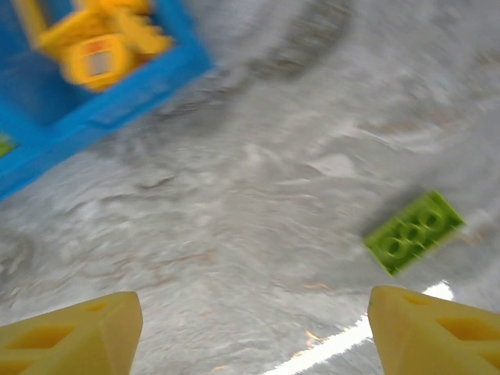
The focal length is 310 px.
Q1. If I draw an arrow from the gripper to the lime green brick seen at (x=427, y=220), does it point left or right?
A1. right

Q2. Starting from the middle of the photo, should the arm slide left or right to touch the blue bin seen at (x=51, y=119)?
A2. left

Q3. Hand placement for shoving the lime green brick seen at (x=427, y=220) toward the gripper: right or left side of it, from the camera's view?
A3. right

